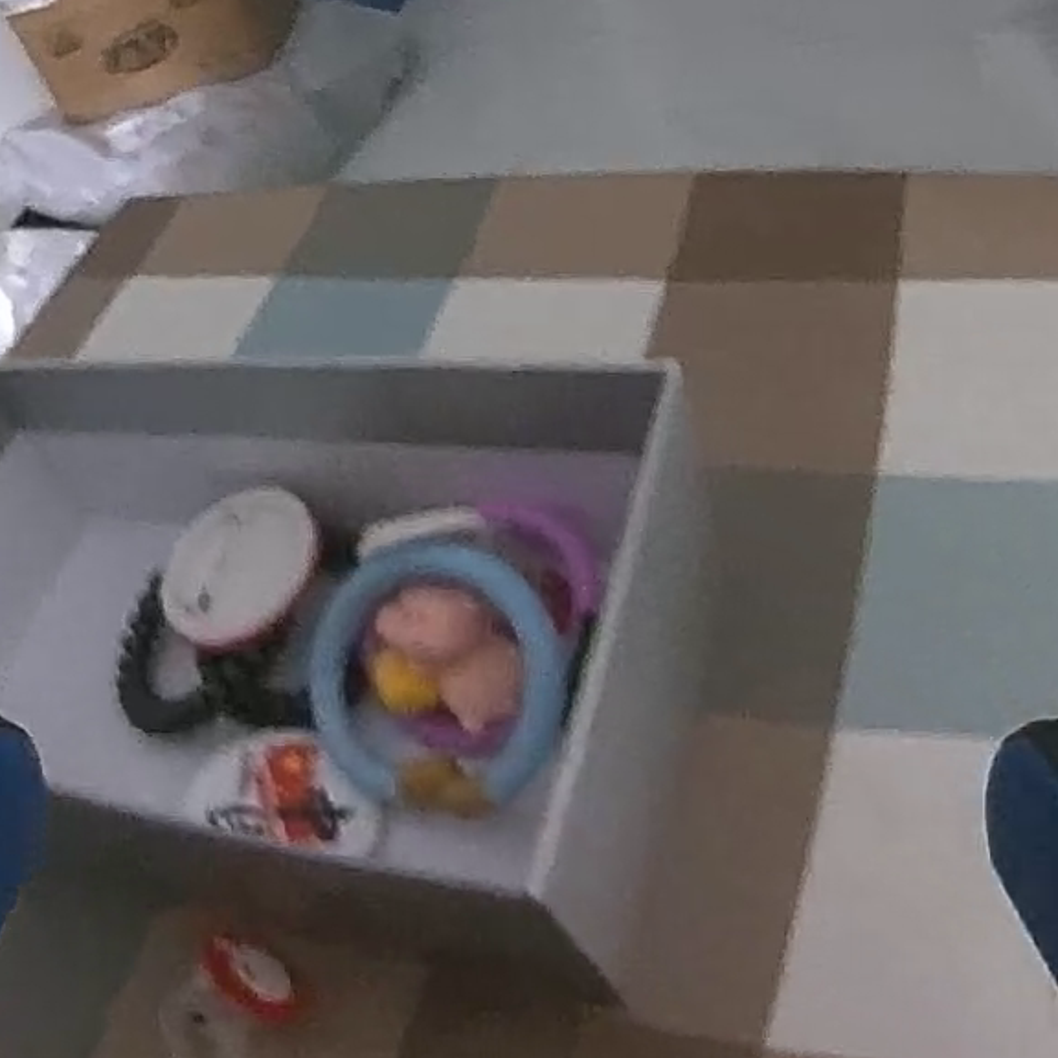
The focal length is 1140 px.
### Facing the lens head-on, would the white badge be off to your right or left?
Right.

### Which way should the wrist camera pan, right or left, to push the white round case near x=248, y=568 out of the image soonest?
Right.

